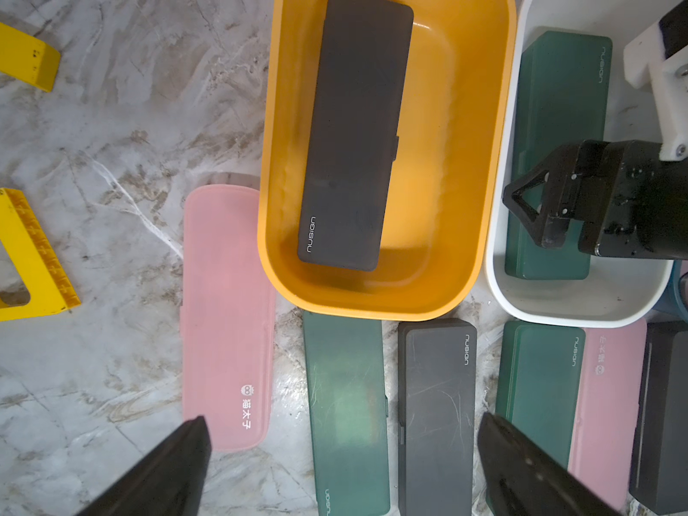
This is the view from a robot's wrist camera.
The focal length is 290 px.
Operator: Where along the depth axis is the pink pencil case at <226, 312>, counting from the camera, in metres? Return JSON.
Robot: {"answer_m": 0.249}
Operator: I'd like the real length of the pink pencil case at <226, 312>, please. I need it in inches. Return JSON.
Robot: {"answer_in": 8.5}
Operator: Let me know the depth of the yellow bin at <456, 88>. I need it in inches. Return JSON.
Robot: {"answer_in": 10.0}
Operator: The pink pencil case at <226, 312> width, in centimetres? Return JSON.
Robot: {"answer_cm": 7.8}
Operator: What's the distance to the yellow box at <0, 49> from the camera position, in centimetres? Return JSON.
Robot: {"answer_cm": 20.9}
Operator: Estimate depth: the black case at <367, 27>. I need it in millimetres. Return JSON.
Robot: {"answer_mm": 219}
